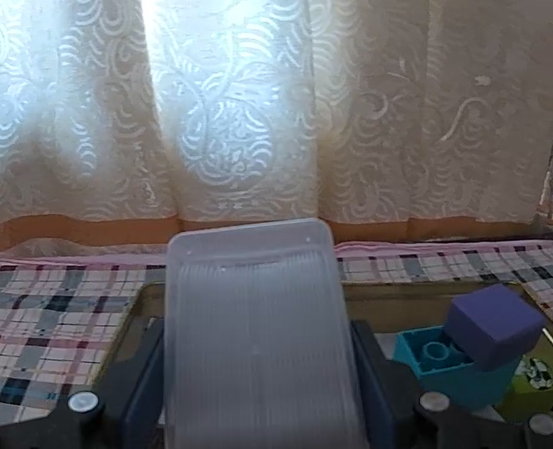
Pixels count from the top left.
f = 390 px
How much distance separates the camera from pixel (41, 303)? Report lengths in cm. 29.5 cm.
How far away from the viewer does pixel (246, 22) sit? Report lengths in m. 0.290 m.
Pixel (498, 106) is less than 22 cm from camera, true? No.
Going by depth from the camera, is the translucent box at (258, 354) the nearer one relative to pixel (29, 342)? Yes.
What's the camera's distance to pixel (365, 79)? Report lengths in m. 0.339 m.
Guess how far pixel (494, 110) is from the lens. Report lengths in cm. 35.7 cm.
